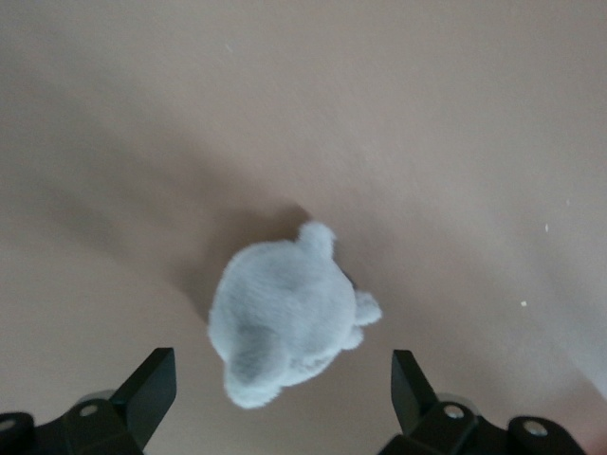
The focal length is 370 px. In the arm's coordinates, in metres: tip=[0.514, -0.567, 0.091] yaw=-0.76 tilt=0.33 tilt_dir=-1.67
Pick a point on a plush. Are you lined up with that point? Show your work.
Plush: pixel (287, 310)
Going straight down, the gripper lands at: (273, 326)
Gap right in the picture ≈ 0.009 m
Gap up in the picture ≈ 0.007 m
Picture right, in the arm's axes = (cos(yaw), sin(yaw)) = (cos(-0.76), sin(-0.76)) = (0.725, -0.689)
Picture up, in the arm's axes = (-sin(yaw), cos(yaw)) = (0.689, 0.725)
Move = gap right × picture right + gap up × picture up = 0.009 × (0.725, -0.689) + 0.007 × (0.689, 0.725) = (0.011, -0.001) m
New position = tip + move = (0.514, -0.567) + (0.011, -0.001) = (0.525, -0.568) m
Length of the move = √(0.011² + (-0.001)²) = 0.011 m
Lined up (within 0.02 m)? 0.011 < 0.02, so yes
